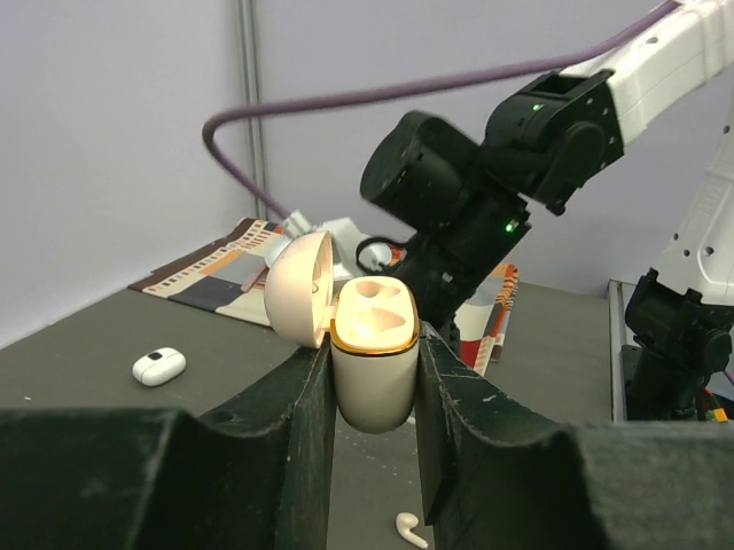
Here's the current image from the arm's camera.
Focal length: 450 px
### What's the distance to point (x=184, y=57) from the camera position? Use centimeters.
75.1

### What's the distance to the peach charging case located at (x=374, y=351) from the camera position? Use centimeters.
10.4

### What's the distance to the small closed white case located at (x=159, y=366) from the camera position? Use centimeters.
50.6

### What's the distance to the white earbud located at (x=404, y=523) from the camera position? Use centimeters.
36.1

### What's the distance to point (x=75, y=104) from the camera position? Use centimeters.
60.7

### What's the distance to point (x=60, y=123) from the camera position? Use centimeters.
59.4

